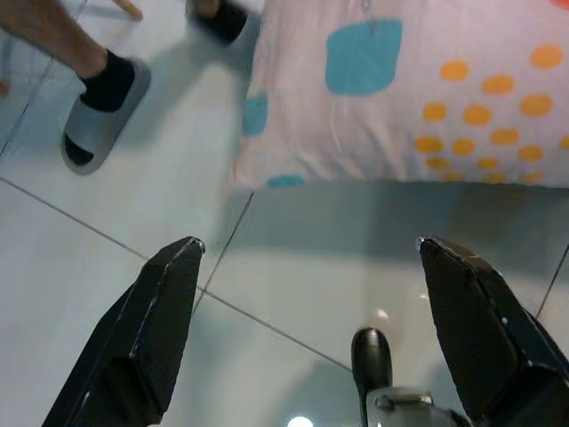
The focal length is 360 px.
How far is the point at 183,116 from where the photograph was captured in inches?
35.53

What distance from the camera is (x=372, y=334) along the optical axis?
702 mm

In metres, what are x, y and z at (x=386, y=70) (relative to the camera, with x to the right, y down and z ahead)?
(0.072, -0.104, 0.265)

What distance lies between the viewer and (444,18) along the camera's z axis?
0.794ft

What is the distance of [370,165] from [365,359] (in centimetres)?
49.7

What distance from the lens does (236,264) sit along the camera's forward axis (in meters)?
0.798

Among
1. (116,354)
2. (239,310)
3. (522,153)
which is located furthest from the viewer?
(239,310)

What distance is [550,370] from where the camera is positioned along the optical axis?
66mm

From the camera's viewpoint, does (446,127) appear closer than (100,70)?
Yes

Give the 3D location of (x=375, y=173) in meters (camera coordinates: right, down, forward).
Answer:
(0.077, -0.034, 0.316)

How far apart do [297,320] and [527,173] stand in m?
0.559

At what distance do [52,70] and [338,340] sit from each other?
1028 mm

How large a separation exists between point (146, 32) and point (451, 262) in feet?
3.602

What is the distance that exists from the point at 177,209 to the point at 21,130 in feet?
1.664

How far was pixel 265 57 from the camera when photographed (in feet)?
1.060

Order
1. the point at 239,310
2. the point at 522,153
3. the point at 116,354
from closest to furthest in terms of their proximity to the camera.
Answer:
the point at 116,354, the point at 522,153, the point at 239,310

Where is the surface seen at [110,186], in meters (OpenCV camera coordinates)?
(-0.438, -0.064, 0.897)

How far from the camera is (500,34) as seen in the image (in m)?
0.230

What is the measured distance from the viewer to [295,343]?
741 millimetres

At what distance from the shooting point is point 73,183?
0.916 meters

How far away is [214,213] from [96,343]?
2.544 feet

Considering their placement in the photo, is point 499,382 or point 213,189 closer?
point 499,382
